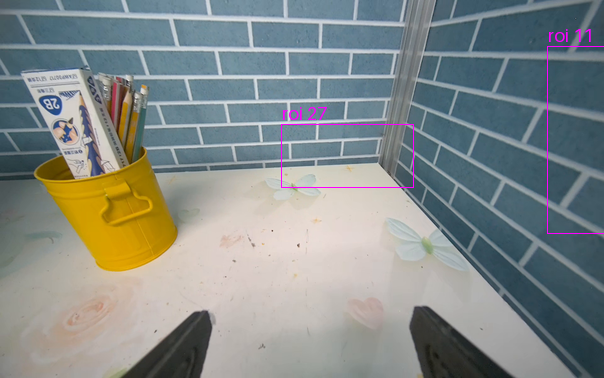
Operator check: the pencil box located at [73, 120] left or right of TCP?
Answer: Left.
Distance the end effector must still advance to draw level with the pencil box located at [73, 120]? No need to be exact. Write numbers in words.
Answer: Sixteen centimetres.
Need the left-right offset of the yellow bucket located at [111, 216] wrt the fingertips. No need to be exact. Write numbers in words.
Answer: Twenty-one centimetres to the left.
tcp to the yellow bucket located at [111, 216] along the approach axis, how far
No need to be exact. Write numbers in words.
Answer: Thirteen centimetres.
